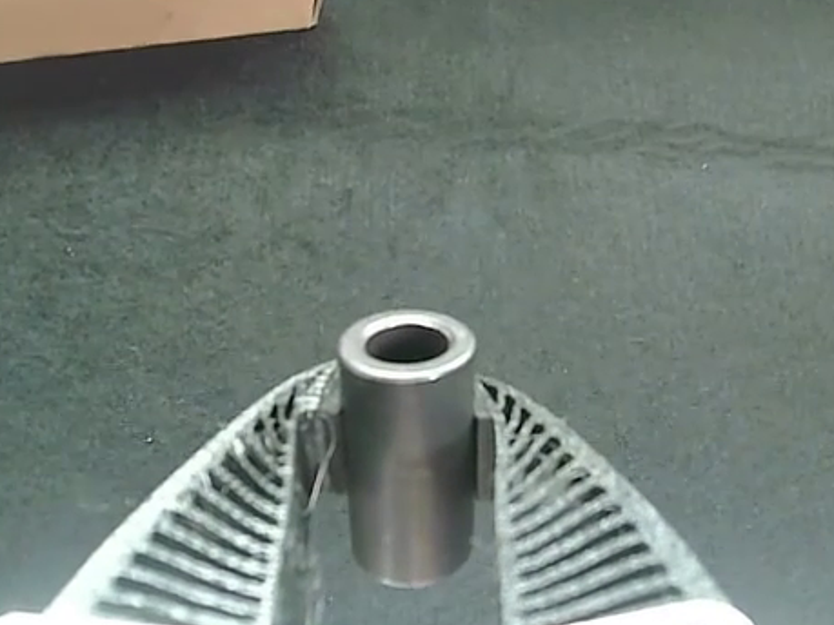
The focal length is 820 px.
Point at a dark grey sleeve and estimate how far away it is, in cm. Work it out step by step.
Position in the image: (406, 464)
Endpoints: (408, 309), (408, 585)
Apparent size = 585 - 309 = 276 px
Real size: about 4.2 cm
Distance = focal length * real size / apparent size = 820 * 4.2 / 276 = 12.5 cm
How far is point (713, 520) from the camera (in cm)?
26.3
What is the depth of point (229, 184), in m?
0.28
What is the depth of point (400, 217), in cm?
28.5
